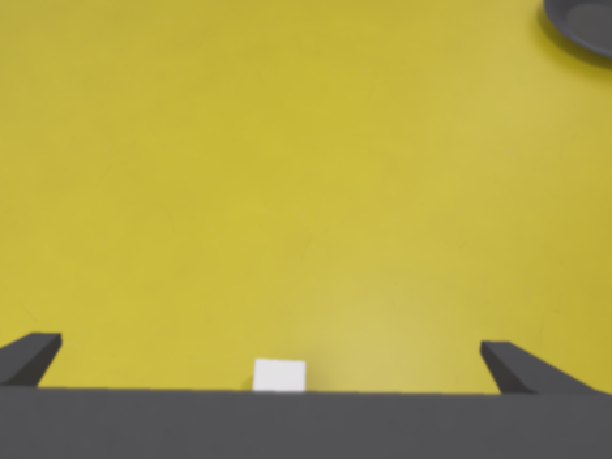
Question: When you look at this photo, can you tell me which of the two, the surface at 564,194 or the cube at 279,374, is positioned farther away from the camera that took it?
Answer: The surface at 564,194.

Question: Between the surface at 330,163 and the cube at 279,374, what's the distance?
Answer: About 20.5 centimetres.

Question: Taking 20 centimetres as the threshold, is the surface at 533,145 beyond it from the camera?
Answer: Yep.

Question: Depth to the surface at 330,163, please.
Answer: About 46.7 centimetres.

Question: does the surface at 238,354 exceed 60 centimetres in distance from the camera
Answer: Nope.

Question: What distance separates the surface at 544,191 from the camera?
Answer: About 46.6 centimetres.

Question: Range to the surface at 215,89?
Answer: About 50.6 centimetres.

